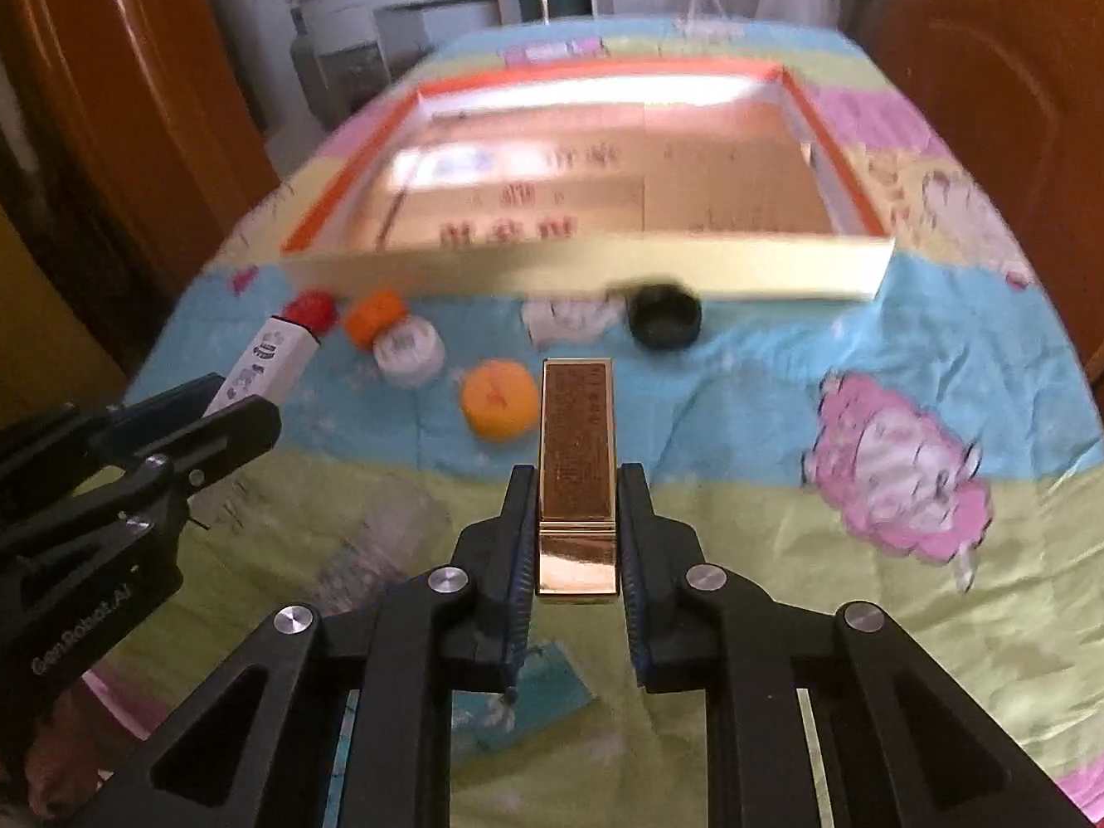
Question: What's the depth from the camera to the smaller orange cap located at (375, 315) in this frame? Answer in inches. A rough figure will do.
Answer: It's about 8 in away.

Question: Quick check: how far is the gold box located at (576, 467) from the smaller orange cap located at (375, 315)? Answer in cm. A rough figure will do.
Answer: The distance is about 13 cm.

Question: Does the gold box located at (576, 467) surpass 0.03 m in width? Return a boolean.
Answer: false

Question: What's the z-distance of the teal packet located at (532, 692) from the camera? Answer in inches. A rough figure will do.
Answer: 5 in, roughly.

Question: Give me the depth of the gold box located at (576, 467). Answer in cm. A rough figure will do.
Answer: 11 cm, roughly.

